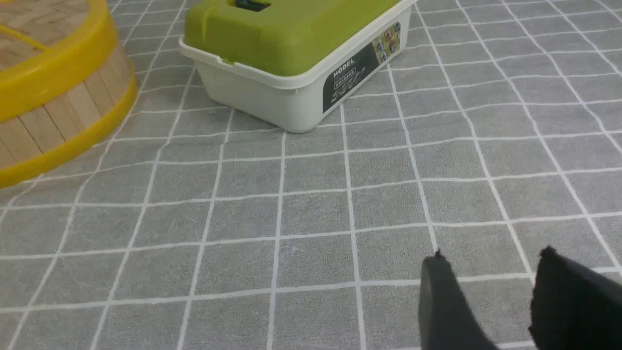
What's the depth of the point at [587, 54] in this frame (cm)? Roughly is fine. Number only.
42

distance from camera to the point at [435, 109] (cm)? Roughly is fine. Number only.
38

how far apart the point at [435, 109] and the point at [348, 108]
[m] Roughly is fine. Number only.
0.08

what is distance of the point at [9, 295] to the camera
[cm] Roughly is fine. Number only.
29

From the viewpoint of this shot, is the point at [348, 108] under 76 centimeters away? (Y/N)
Y

